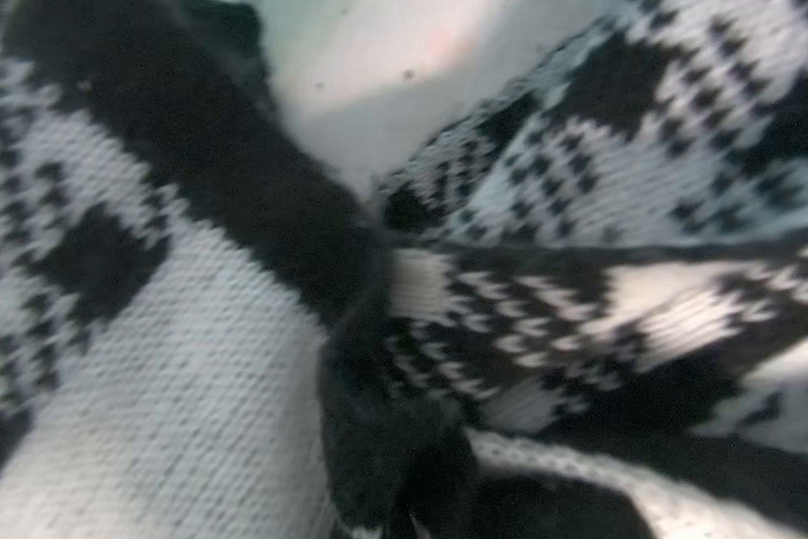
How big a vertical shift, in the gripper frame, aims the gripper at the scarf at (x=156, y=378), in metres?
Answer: Up 0.031 metres.
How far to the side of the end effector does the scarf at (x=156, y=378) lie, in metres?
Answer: Left 0.044 metres.
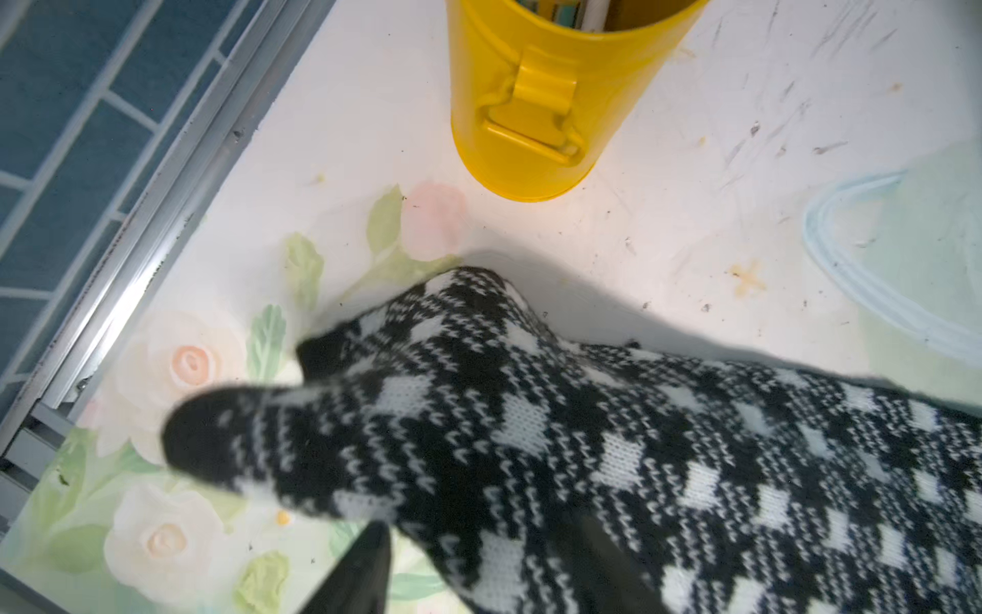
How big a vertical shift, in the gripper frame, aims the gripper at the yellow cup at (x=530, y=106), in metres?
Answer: Up 0.098 metres.
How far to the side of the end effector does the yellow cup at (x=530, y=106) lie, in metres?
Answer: Right 0.017 metres.
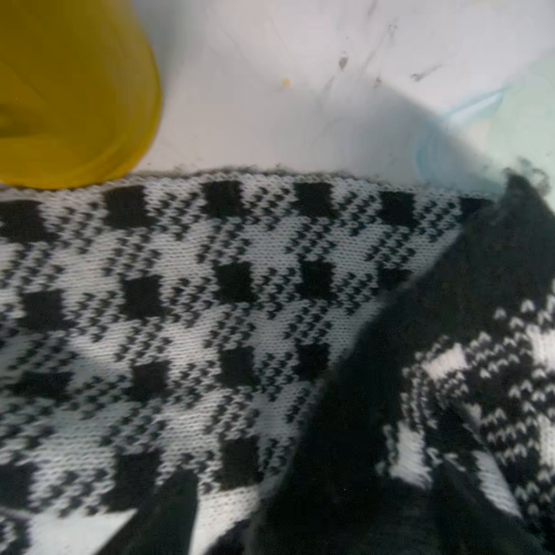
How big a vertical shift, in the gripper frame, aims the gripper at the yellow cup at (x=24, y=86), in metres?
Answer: Up 0.097 metres.
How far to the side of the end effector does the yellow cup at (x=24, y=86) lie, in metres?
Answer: Left 0.075 metres.
